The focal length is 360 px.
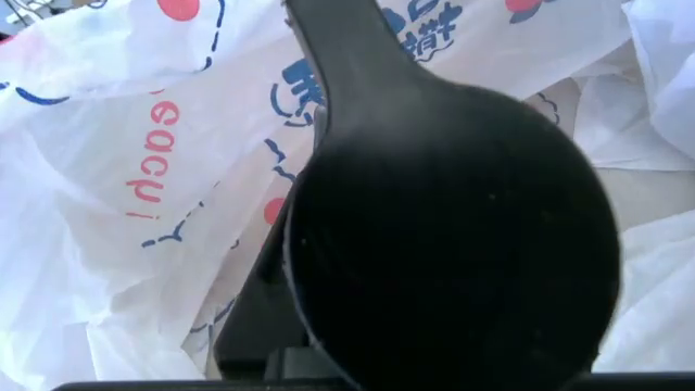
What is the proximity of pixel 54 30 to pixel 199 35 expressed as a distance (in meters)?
0.039

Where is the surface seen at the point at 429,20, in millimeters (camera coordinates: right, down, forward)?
(40, -83, 168)

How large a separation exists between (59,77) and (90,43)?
0.045 feet

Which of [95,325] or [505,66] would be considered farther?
[505,66]

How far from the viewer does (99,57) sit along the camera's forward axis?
10.8cm

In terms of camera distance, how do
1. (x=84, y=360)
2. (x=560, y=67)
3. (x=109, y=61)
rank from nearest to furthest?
(x=109, y=61), (x=84, y=360), (x=560, y=67)

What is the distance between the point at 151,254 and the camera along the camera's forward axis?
0.167m

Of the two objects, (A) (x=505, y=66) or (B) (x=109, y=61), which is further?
(A) (x=505, y=66)

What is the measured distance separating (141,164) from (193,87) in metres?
0.039

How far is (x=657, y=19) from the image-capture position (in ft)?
0.505

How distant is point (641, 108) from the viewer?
167 millimetres

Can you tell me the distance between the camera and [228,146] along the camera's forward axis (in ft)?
0.530

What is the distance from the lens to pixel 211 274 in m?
0.184

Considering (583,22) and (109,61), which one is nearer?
(109,61)

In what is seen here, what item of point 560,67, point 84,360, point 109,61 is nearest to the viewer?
point 109,61

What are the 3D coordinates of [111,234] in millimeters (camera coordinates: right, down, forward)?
(-101, 17, 153)

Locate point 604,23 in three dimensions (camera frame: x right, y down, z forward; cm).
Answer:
(12.9, -8.6, 17.6)

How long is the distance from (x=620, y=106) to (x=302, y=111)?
15.8cm

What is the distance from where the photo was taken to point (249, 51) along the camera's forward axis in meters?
0.133

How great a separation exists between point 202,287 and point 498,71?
0.196 metres

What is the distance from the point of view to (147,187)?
0.494 ft

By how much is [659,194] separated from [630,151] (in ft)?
0.093

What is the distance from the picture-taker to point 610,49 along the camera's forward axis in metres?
0.177
